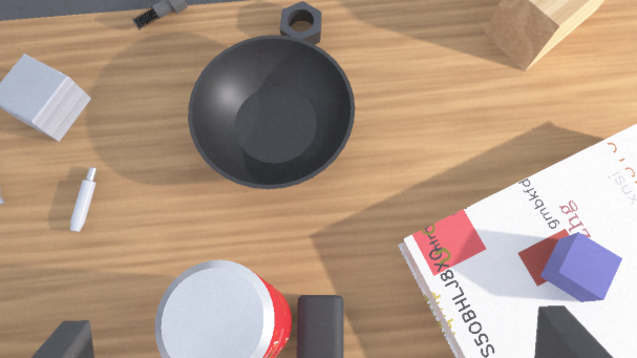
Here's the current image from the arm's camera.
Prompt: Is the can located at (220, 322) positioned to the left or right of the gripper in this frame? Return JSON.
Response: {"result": "left"}

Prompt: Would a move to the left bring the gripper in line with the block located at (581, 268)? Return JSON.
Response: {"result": false}

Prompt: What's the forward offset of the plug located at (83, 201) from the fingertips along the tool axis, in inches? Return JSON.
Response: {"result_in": 10.5}

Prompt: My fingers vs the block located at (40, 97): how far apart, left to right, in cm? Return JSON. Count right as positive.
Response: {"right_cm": -19.2}

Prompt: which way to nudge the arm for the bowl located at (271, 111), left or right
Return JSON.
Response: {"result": "left"}

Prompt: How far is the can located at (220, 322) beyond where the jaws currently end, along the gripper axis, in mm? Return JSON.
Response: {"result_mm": 112}

